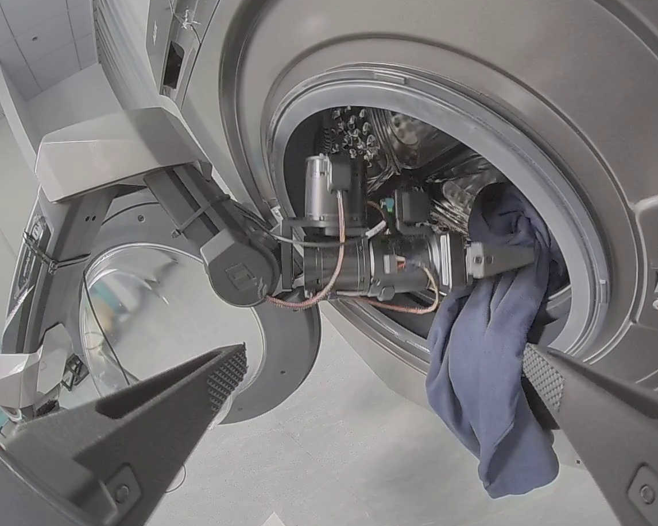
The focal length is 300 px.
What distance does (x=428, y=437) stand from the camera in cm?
56.0

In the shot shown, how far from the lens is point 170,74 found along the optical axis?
1.024 ft

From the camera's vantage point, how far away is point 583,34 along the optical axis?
57 mm

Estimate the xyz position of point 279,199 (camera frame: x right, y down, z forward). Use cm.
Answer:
(-5.8, -7.1, 33.6)

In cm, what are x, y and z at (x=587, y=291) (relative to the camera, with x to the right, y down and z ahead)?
(14.1, 2.3, 13.0)

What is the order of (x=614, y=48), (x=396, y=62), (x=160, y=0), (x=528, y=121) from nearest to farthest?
(x=614, y=48), (x=528, y=121), (x=396, y=62), (x=160, y=0)

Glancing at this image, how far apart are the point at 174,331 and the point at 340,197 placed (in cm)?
36.9

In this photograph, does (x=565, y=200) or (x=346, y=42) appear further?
(x=346, y=42)

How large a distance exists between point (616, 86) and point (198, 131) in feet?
1.452

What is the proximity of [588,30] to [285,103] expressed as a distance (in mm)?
197

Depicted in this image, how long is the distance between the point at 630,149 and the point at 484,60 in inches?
2.83

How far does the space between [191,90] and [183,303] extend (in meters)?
0.286

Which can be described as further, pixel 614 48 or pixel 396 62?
pixel 396 62

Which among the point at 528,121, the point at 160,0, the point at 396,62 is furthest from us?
the point at 160,0

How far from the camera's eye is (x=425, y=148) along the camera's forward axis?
0.493 m

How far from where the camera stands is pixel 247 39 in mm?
183

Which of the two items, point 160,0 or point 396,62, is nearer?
point 396,62

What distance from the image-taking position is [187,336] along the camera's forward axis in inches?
17.88

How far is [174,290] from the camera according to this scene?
1.352 ft

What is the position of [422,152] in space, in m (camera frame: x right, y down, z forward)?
(0.172, -0.204, 0.506)

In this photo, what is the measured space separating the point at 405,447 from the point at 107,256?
0.629 m

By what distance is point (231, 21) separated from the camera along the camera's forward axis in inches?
6.65

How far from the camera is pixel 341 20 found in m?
0.124
